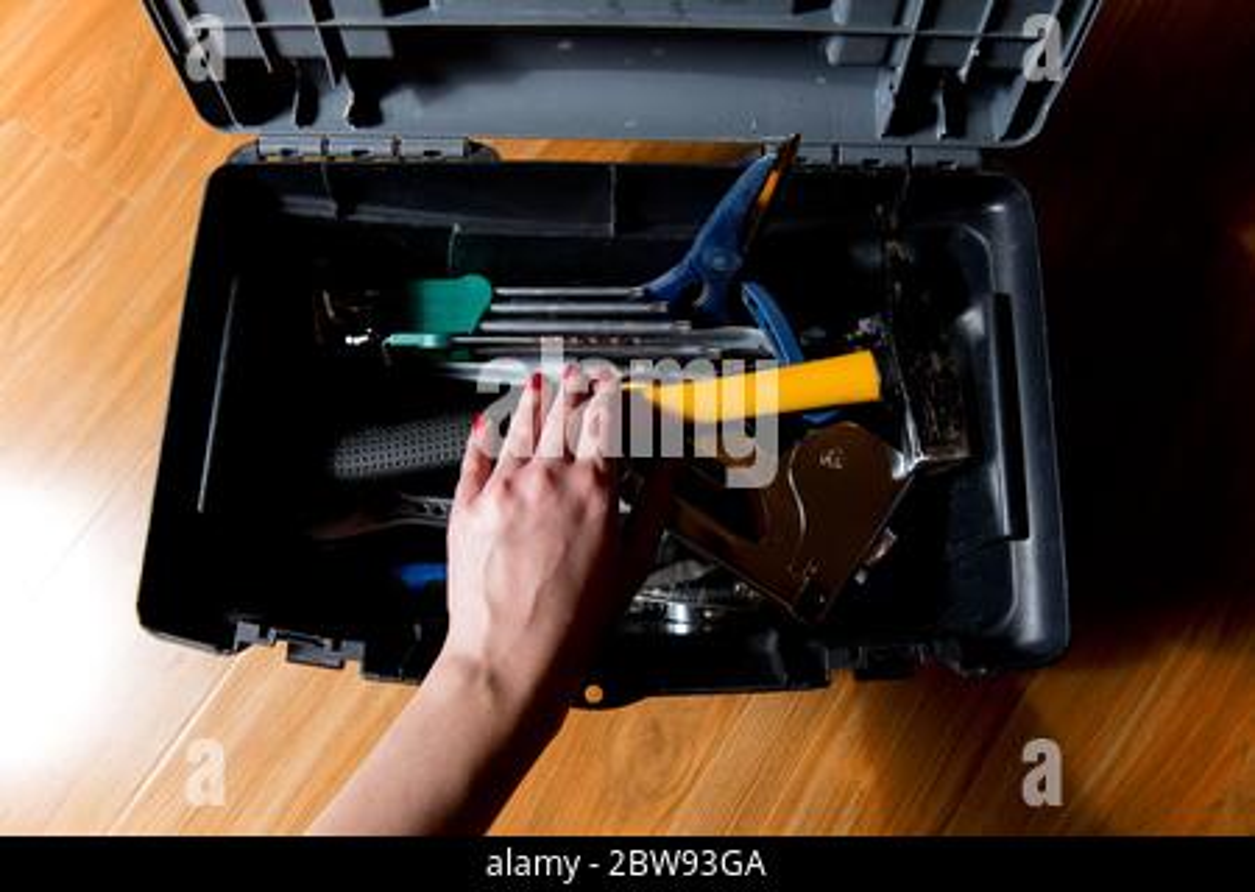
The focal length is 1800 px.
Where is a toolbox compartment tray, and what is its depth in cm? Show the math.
Pixel: (584, 235)
Opposite edges: (174, 394), (1052, 436)
Span in pixels = √((1052 − 174)² + (436 − 394)²) = 879 px
Physical span ≈ 46.0 cm
Depth = focal length × physical span ÷ span in pixels = 1800 × 46.0 ÷ 879 = 94.2 cm
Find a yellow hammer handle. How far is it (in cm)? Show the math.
Pixel: (771, 391)
Opposite edges: (628, 388), (879, 377)
Span in pixels = √((879 − 628)² + (388 − 377)²) = 251 px
Physical span ≈ 12.9 cm
Depth = focal length × physical span ÷ span in pixels = 1800 × 12.9 ÷ 251 = 92.5 cm
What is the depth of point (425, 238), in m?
0.97
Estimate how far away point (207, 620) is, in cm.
90.0
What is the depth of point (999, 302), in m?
0.94
